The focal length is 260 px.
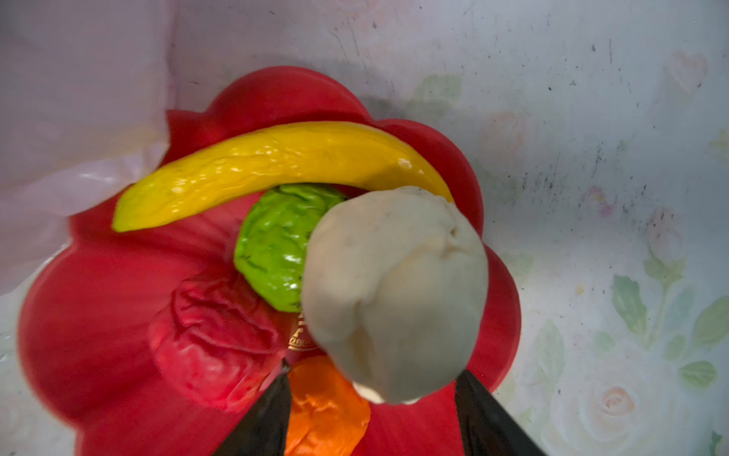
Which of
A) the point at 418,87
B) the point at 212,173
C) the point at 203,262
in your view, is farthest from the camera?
the point at 418,87

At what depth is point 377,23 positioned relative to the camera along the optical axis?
0.190 metres

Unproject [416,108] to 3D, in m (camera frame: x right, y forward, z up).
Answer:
(0.035, 0.194, 0.092)

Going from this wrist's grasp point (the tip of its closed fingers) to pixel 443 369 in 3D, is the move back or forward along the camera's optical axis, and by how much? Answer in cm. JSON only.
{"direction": "back", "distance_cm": 1.8}

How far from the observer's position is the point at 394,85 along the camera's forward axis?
0.629 ft

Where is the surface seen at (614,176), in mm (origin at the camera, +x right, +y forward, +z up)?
(201, 212, 49)

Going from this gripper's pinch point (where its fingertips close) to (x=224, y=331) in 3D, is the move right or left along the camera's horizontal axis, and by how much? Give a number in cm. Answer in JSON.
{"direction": "left", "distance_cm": 6.8}

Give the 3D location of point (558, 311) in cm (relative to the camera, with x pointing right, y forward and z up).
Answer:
(15.3, 20.9, -5.5)

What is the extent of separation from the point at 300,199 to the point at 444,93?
0.469ft

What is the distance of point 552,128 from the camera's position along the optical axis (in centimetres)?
20.5

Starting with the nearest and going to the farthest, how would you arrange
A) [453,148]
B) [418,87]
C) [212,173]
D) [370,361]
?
1. [370,361]
2. [212,173]
3. [453,148]
4. [418,87]

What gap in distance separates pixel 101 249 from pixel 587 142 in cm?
33.6

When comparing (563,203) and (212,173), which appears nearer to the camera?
(212,173)

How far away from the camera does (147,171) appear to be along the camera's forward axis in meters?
0.118

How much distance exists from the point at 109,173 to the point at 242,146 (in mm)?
58

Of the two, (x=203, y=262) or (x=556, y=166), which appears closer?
(x=203, y=262)

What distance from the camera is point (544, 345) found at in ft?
0.682

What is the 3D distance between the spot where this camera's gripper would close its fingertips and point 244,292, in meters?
0.080

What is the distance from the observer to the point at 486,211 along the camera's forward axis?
20.1cm

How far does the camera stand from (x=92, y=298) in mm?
139

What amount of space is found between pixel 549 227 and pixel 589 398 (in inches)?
5.45

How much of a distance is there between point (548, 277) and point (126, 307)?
0.962 feet

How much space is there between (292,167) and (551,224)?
7.98 inches

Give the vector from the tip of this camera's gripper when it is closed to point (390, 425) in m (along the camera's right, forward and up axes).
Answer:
(0.015, 0.082, -0.069)

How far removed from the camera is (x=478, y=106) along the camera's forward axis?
7.82 inches

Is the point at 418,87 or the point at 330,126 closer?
the point at 330,126

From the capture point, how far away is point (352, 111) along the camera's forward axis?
138 millimetres
